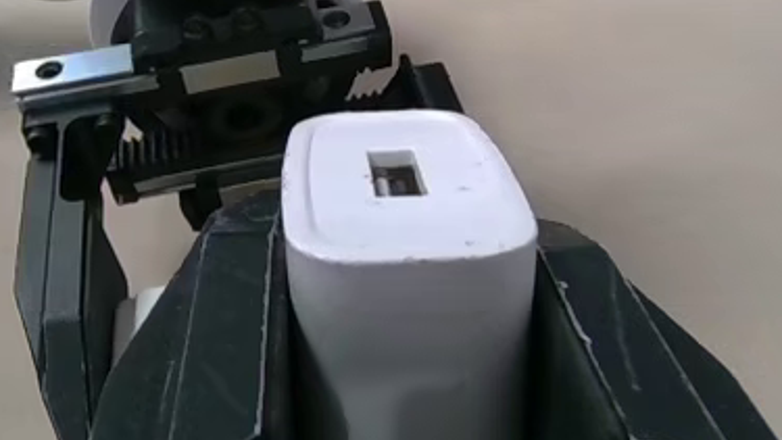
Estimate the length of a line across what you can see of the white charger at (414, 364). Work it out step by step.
True span ≈ 1.9 cm
Opposite edges: (301, 364), (522, 364)
Apparent span = 522 − 301 = 221 px
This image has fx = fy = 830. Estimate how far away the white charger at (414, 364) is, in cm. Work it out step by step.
Depth = focal length × true span / apparent span = 830 × 1.9 / 221 = 7.1 cm
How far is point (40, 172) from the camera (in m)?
0.15
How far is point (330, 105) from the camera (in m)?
0.17
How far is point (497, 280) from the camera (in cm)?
6.7
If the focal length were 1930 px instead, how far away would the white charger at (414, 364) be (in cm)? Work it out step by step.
Depth = focal length × true span / apparent span = 1930 × 1.9 / 221 = 16.6 cm
